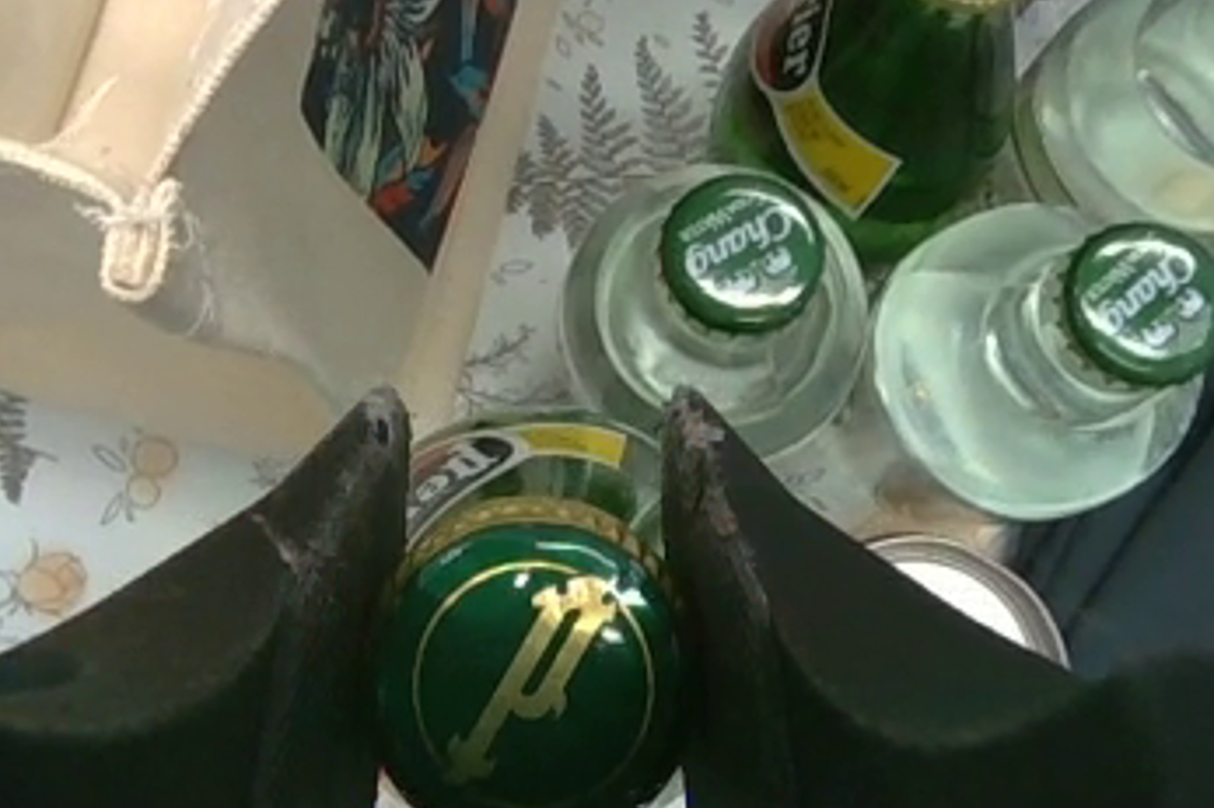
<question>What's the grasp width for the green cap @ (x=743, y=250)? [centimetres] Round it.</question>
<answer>Roughly 3 centimetres.</answer>
